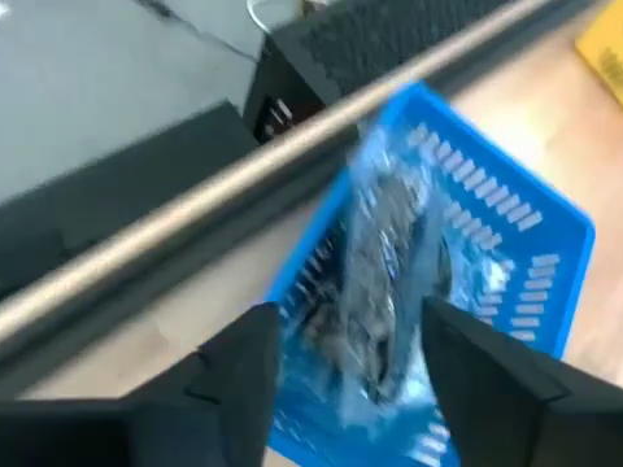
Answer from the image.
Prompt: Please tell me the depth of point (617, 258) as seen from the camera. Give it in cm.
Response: Roughly 26.7 cm.

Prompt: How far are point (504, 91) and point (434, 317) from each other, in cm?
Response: About 23.9 cm apart.

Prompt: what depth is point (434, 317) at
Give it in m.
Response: Point (434, 317) sits about 0.097 m away.

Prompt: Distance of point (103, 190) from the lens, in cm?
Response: Maybe 49.4 cm.

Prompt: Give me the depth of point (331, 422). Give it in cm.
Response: 15.0 cm from the camera.

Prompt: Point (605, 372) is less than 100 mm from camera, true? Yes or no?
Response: no

